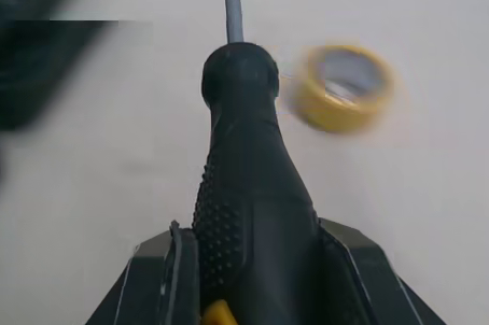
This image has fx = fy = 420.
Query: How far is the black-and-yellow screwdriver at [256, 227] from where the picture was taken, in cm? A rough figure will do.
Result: It's roughly 8 cm from the lens.
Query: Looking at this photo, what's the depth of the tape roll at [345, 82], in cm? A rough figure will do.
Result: The camera is 21 cm from the tape roll at [345, 82].
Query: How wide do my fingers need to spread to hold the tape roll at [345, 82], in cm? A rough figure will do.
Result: Around 5 cm, I'd say.
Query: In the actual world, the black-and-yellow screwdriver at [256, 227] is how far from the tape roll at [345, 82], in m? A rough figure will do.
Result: It's about 0.16 m.
